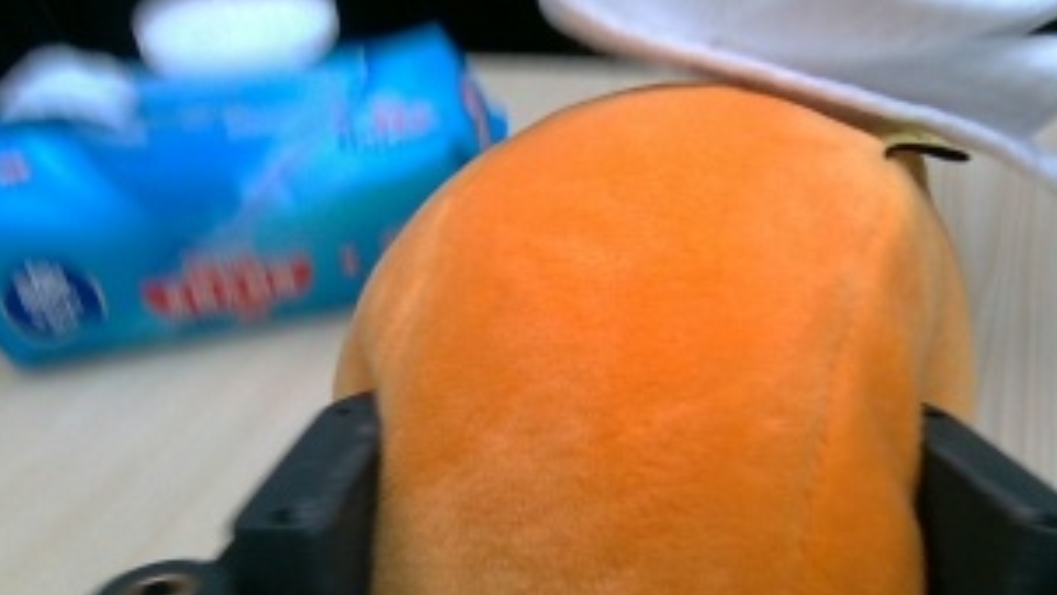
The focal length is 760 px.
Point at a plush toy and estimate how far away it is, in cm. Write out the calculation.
Position in the image: (659, 337)
Edge pixels: (384, 440), (916, 459)
Size in pixels = √((916 − 384)² + (459 − 440)²) = 532 px
Actual size ≈ 5.8 cm
Depth = focal length × actual size / size in pixels = 760 × 5.8 / 532 = 8.3 cm
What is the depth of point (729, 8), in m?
0.105
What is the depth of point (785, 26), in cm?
10.7
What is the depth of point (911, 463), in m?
0.082
